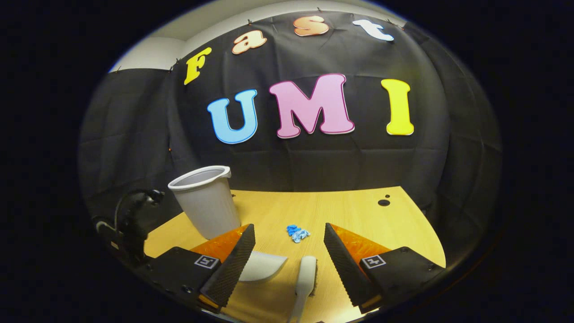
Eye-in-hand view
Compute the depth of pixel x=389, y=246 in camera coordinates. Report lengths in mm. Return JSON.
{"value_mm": 252}
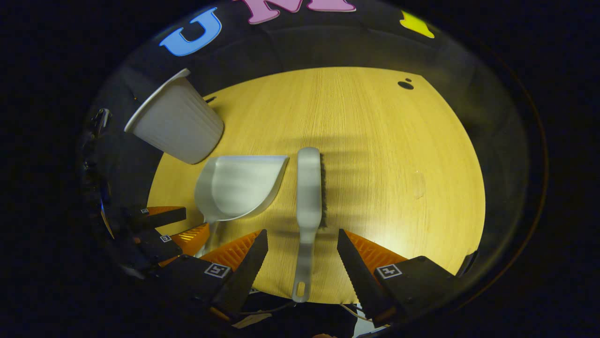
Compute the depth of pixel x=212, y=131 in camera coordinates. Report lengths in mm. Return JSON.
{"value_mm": 325}
